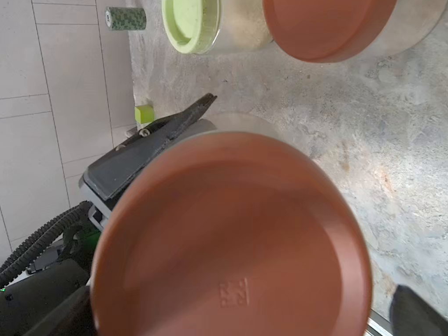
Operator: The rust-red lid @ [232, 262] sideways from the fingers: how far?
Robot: Left: 0.3 cm
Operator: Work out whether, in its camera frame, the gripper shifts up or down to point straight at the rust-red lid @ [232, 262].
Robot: Up
